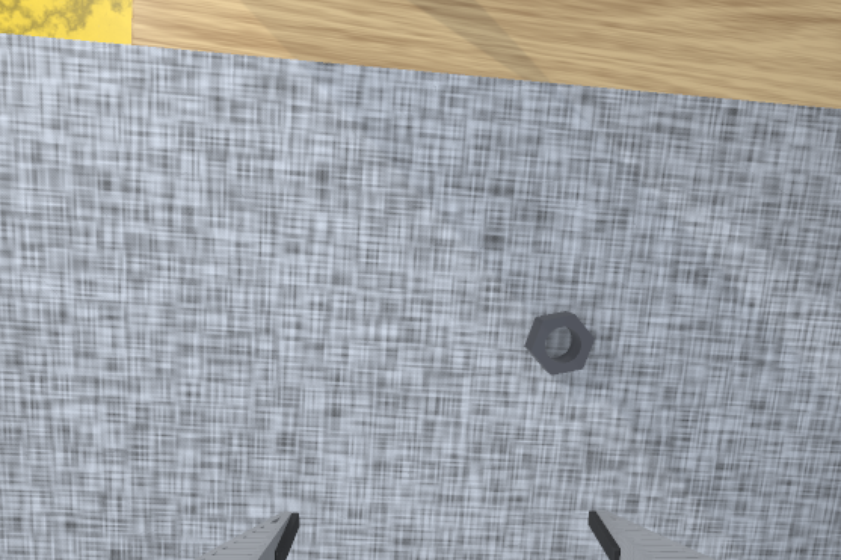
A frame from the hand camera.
Q: left or right for the nut
A: right
Q: left or right for the spot at 405,455
A: left
Q: left or right for the spot at 313,15
A: left
